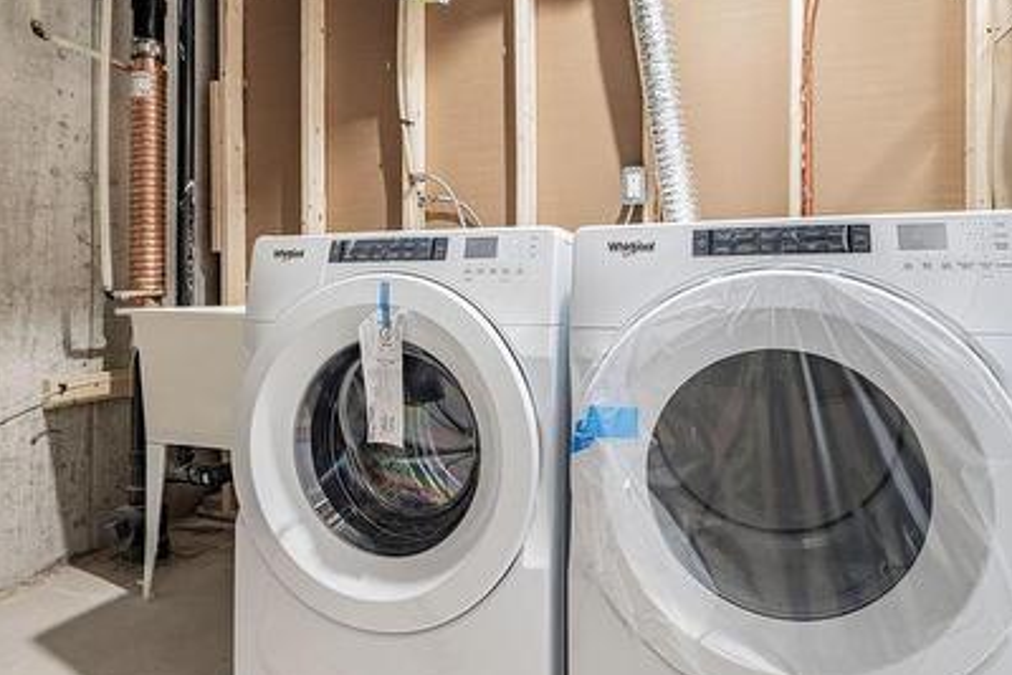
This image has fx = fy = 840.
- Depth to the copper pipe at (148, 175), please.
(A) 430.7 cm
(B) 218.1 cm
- B
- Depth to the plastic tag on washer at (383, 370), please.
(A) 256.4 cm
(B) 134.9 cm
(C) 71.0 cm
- B
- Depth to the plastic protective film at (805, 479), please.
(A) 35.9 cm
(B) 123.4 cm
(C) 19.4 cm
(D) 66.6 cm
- B
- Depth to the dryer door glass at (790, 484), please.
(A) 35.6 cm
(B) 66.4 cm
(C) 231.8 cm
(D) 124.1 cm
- D
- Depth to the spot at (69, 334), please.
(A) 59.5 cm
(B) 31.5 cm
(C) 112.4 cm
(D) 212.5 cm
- D
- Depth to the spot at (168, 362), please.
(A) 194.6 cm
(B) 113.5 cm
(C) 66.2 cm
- A
